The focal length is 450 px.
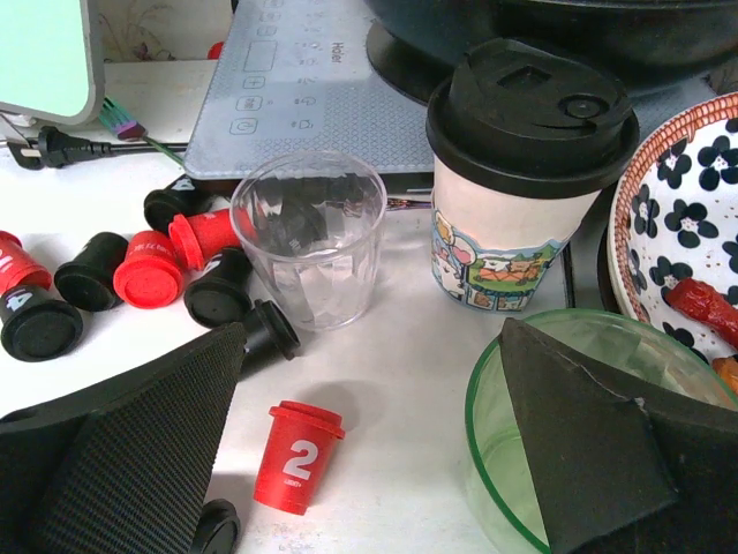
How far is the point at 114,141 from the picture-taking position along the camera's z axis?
1.178 ft

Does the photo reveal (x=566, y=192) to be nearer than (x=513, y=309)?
Yes

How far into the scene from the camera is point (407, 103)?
0.30 m

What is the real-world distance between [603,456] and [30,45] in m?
0.38

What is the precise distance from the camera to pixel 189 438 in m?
0.11

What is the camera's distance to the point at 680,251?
0.770 feet

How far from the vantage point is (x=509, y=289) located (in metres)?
0.24

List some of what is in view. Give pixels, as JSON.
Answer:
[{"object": "green glass bowl", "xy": [490, 392]}, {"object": "clear plastic cup", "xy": [306, 248]}]

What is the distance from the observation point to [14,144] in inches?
13.47

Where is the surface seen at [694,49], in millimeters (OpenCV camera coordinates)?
(152, -109, 212)

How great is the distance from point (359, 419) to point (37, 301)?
0.18 meters

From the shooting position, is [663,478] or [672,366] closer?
[663,478]

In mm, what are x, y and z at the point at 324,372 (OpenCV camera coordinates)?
(-26, 50, 243)

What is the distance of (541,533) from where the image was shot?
18.9cm

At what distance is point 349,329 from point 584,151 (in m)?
0.15

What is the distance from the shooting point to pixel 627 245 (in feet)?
0.71

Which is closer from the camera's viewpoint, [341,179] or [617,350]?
[617,350]

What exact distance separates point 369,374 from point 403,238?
98 millimetres
